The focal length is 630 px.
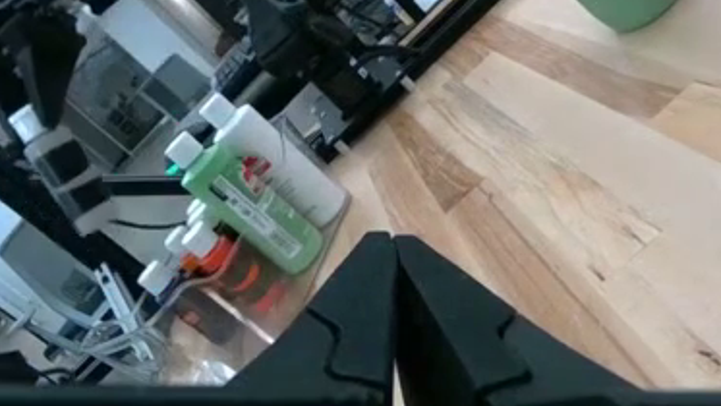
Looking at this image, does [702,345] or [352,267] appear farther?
[702,345]

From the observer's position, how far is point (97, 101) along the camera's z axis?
4613mm

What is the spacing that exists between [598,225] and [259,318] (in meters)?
0.34

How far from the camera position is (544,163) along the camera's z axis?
0.43 meters

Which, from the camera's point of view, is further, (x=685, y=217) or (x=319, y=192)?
(x=319, y=192)

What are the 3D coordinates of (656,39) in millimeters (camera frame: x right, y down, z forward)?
(203, -113, 433)

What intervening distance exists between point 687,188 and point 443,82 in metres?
0.37

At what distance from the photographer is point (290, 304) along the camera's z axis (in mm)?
570

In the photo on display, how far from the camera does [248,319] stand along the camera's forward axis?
59.2cm

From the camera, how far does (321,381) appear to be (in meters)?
0.06

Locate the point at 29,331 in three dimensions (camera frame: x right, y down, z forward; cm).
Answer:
(-180.1, 69.7, 341.4)

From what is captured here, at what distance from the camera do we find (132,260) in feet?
2.63

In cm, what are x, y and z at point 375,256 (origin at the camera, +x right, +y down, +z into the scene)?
(0.2, 0.8, 9.5)

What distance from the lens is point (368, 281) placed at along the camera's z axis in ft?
0.28

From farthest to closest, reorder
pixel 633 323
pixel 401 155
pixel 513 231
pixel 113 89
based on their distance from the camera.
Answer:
pixel 113 89 > pixel 401 155 > pixel 513 231 > pixel 633 323

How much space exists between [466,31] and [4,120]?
1.619 ft

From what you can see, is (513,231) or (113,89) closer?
(513,231)

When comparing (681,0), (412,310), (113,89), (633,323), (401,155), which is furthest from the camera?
(113,89)

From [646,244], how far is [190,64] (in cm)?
479.5

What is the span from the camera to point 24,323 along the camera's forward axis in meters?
3.47

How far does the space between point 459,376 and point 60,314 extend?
3.41 m

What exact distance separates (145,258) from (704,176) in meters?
0.68

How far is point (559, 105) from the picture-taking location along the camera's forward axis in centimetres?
46.7
